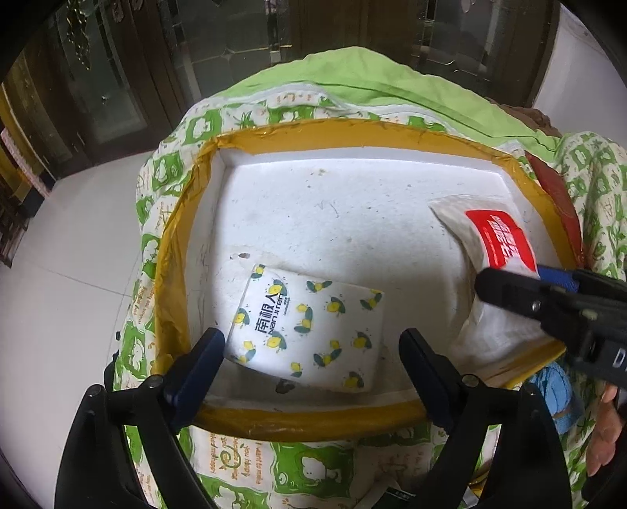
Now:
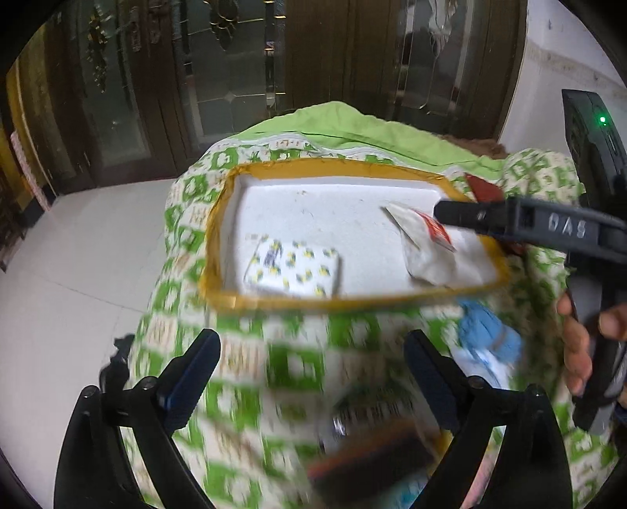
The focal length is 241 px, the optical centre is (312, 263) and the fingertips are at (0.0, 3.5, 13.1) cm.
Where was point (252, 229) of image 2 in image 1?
[241, 237]
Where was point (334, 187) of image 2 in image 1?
[367, 163]
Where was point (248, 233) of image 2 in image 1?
[235, 245]
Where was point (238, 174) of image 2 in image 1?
[218, 149]
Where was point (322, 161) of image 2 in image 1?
[348, 123]
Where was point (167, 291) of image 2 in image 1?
[132, 343]
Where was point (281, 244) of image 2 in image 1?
[287, 288]
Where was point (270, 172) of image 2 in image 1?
[268, 142]
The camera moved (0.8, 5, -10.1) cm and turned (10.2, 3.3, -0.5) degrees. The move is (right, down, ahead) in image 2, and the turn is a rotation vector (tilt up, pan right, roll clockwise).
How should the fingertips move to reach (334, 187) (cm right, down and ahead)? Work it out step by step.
In image 1: (367, 163)
Lens distortion: too large to triangulate
Estimated depth ≈ 30.7 cm
Right of the camera ≈ 2.9 cm
Down from the camera ≈ -10.1 cm
Offset = (right, down, depth) − fingertips = (2.9, -10.1, 30.7) − (0.0, 3.5, 13.1) = (2.9, -13.6, 17.6) cm
Between the fingers? no
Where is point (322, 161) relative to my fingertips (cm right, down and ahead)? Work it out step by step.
In image 1: (348, 123)
Lens distortion: too large to triangulate
Estimated depth ≈ 28.1 cm
Right of the camera ≈ 1.2 cm
Down from the camera ≈ -12.7 cm
Offset = (right, down, depth) − fingertips = (1.2, -12.7, 28.1) − (0.0, 3.5, 13.1) = (1.2, -16.2, 15.0) cm
Between the fingers? no
